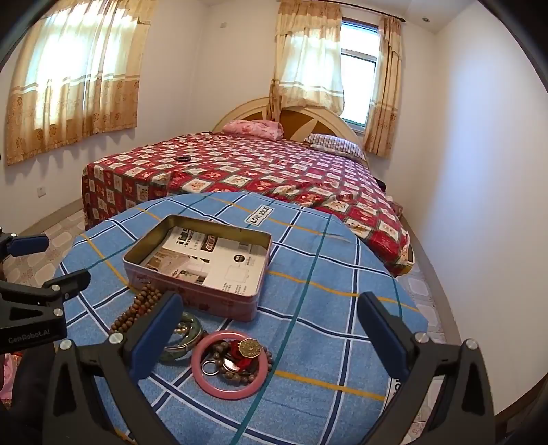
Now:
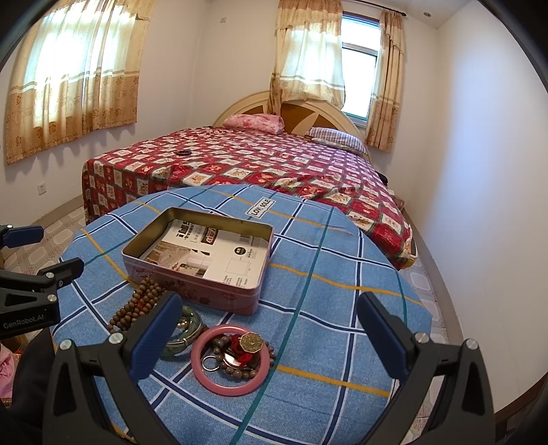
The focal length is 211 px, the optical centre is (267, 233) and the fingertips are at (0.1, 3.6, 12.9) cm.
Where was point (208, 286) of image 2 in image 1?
[207, 293]
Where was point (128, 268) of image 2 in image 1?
[129, 274]
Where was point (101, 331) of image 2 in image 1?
[102, 336]
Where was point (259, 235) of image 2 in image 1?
[258, 243]
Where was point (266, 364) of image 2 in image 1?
[265, 369]
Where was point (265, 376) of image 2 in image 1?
[263, 380]
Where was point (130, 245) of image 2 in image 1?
[131, 252]
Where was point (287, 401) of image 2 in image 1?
[284, 405]
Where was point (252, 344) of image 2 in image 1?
[251, 349]
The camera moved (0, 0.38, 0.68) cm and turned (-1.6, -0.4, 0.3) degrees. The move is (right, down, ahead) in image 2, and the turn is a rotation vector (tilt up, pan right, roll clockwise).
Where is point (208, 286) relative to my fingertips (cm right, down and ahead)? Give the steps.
Match in image 1: (207, 293)
Lens distortion: small
With the camera's turn undone = (207, 293) rotated by (1.6, 0.4, -0.3) degrees = (209, 287)
Shift in x = 209 - 208 = 1 px, too small to triangulate
Depth by eye ≈ 22.6 cm
Right of the camera ≈ -6.7 cm
Down from the camera ≈ 6.0 cm
Offset = (right, down, depth) - fingertips = (-6.7, 6.0, 22.6) - (0.1, 3.6, 12.9) = (-6.8, 2.4, 9.7) cm
Would the fingertips close on that exact spot? no
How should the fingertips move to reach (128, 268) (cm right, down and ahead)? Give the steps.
Match in image 1: (129, 274)
Lens distortion: too large to triangulate
Depth by eye ≈ 23.9 cm
Right of the camera ≈ -18.9 cm
Down from the camera ≈ 4.8 cm
Offset = (right, down, depth) - fingertips = (-18.9, 4.8, 23.9) - (0.1, 3.6, 12.9) = (-19.0, 1.2, 11.0) cm
Would the fingertips close on that exact spot? no
